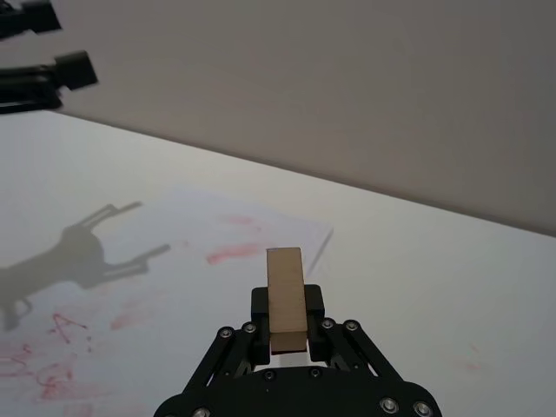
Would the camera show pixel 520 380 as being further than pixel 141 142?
No

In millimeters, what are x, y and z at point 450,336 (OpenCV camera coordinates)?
(141, 104, 276)

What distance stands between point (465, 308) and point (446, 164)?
0.151 metres

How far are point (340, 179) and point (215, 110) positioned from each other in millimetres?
190

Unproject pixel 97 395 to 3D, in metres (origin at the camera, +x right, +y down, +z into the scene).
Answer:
(-0.128, 0.134, 0.242)

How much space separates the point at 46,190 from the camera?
17.12 inches

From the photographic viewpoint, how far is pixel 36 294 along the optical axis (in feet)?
1.023

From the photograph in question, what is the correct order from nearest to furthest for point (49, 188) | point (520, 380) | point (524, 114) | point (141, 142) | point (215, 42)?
point (520, 380)
point (524, 114)
point (215, 42)
point (49, 188)
point (141, 142)

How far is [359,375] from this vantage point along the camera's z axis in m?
0.109

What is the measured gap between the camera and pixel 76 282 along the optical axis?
0.322m

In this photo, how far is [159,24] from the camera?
1.327 ft

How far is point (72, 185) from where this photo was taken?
44.2cm

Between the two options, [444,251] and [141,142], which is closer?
[444,251]

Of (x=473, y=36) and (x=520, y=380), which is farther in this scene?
(x=473, y=36)

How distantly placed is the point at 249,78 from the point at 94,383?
335mm

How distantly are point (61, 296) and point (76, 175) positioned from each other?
206mm

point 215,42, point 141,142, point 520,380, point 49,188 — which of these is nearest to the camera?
point 520,380

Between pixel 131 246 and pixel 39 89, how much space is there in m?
0.192

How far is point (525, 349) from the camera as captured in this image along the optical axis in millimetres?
266

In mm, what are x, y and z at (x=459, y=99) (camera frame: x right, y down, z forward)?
(170, -102, 316)

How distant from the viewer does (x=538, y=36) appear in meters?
0.262

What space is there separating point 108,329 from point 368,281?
0.763ft

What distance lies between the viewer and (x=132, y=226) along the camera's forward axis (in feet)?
1.253
